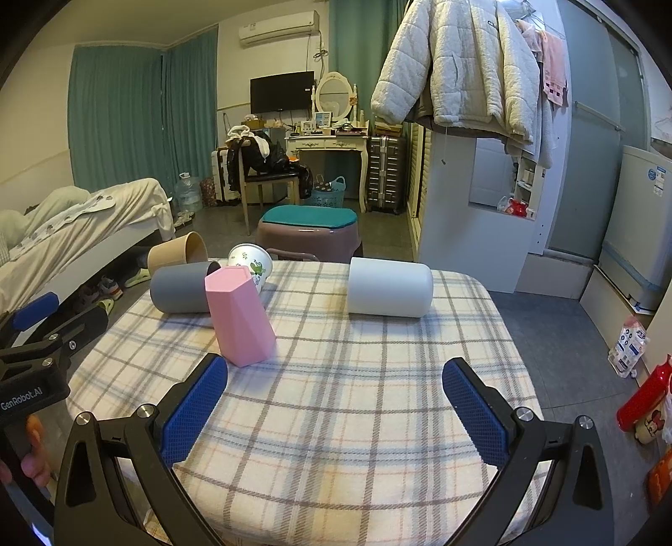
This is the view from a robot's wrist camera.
Quick one: depth of the surface at (271,261)? Measure in cm.
Answer: The range from the camera to the surface at (271,261) is 38.2cm.
Tell me the distance from the camera to the surface at (145,113). Measure in cm.
Answer: In this image, the depth of the surface at (145,113) is roughly 215.5cm.
How far back from the lens is the surface at (361,395)? Measure in cm.
Answer: The depth of the surface at (361,395) is 23.5cm.
Which of the surface at (385,159) and the surface at (502,239) is at the front, depth-wise?
Answer: For the surface at (385,159) versus the surface at (502,239), closer to the camera is the surface at (502,239).
